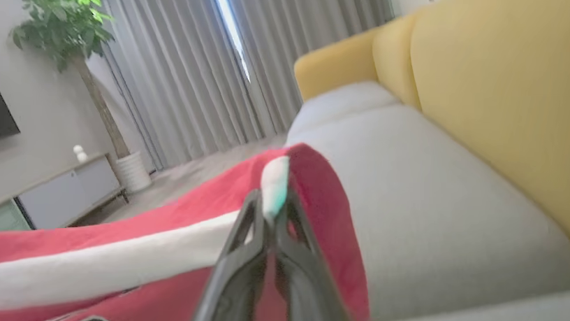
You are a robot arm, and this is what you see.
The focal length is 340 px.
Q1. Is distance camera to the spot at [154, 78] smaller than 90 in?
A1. no

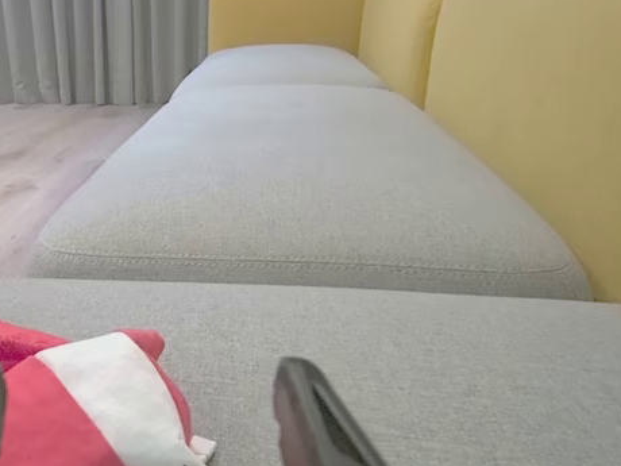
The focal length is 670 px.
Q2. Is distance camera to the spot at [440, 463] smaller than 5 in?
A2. no

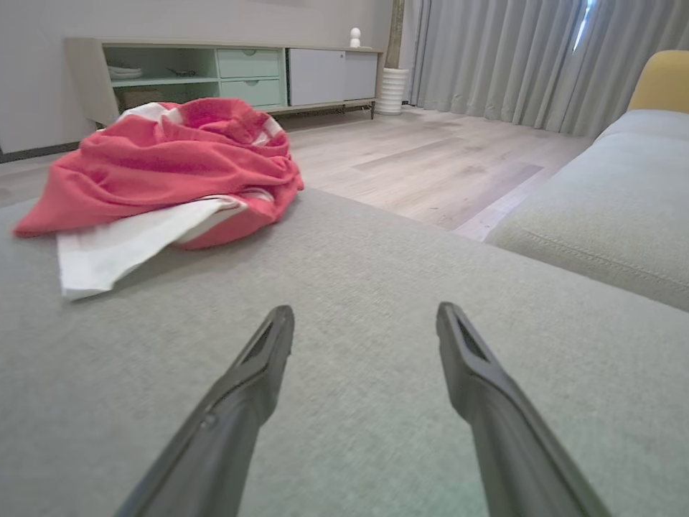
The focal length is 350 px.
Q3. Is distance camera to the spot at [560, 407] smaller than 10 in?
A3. yes

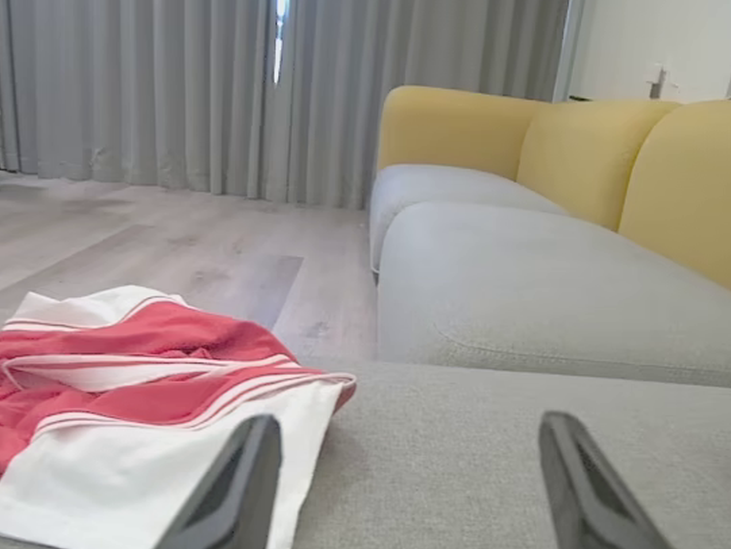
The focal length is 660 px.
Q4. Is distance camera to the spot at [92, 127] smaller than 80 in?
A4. no

